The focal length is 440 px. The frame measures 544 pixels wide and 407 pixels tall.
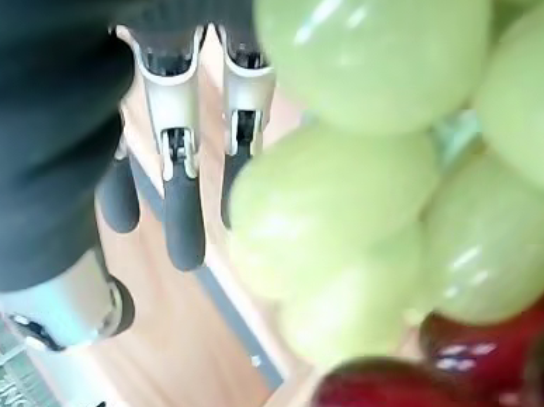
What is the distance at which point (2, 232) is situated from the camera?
63mm

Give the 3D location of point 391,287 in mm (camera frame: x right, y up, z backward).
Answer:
(21, -15, -85)

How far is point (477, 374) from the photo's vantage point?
0.279 ft

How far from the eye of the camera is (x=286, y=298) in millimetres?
88

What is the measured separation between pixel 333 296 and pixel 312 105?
3.5 centimetres

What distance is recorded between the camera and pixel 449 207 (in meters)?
0.084

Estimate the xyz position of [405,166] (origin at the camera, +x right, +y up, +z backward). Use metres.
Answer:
(0.021, 0.005, -0.078)

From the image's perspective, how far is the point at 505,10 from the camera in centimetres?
7.6

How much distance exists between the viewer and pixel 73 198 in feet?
0.218

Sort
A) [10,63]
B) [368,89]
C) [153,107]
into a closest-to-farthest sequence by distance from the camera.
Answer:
[10,63] < [368,89] < [153,107]

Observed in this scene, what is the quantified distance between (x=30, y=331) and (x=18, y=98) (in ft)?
0.207

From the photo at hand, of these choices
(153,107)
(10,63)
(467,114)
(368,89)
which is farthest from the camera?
(153,107)

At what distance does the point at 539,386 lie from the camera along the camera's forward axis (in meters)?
0.074

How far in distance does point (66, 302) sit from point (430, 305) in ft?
0.236

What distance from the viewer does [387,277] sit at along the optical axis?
84mm

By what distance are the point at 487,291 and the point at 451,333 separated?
0.012 meters

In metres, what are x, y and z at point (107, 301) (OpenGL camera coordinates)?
(-0.038, -0.023, -0.097)

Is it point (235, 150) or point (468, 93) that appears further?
point (235, 150)

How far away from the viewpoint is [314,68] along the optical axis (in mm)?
67

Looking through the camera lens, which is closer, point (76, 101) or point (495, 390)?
point (76, 101)

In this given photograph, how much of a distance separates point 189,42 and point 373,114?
6.6 cm

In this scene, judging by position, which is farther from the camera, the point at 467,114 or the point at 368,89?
the point at 467,114

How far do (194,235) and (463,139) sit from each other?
10.4cm
